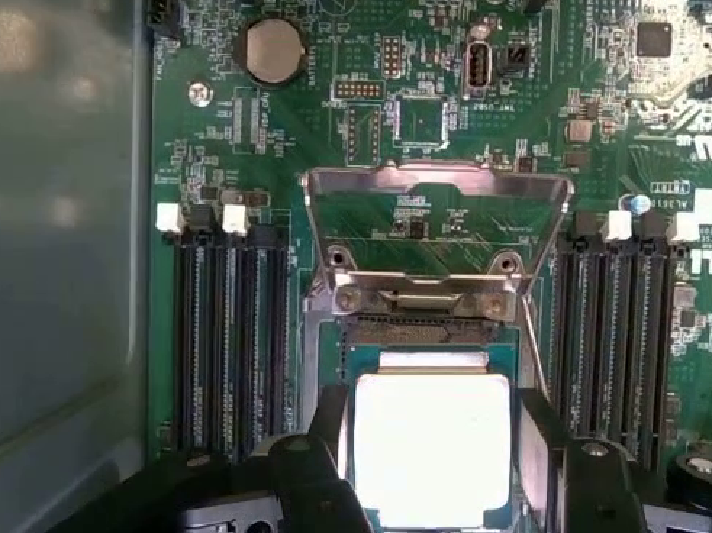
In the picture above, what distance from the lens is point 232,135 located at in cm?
18.7

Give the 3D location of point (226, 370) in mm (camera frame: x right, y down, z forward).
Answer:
(-42, 34, 193)

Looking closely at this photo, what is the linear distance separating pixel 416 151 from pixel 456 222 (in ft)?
0.09

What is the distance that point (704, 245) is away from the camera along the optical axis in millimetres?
178

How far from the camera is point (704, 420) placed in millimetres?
184

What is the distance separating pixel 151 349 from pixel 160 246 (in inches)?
1.36

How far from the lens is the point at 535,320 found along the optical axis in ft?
0.60

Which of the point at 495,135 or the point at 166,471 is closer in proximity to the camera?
the point at 166,471

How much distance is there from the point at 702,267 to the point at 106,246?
0.612ft

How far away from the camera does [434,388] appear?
5.58 inches

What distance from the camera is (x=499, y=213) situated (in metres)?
0.18

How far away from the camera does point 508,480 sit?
139mm

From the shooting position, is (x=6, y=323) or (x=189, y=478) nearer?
(x=189, y=478)

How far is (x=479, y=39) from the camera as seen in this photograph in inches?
6.56

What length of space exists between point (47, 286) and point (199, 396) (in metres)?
0.07

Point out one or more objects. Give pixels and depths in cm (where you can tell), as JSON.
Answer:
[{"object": "cpu cover", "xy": [434, 187]}, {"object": "round battery", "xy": [270, 49], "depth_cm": 17.8}, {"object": "green motherboard", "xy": [399, 76], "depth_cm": 18.0}]

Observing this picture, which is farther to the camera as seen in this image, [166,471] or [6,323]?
[6,323]

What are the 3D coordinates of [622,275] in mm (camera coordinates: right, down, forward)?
(85, 3, 177)
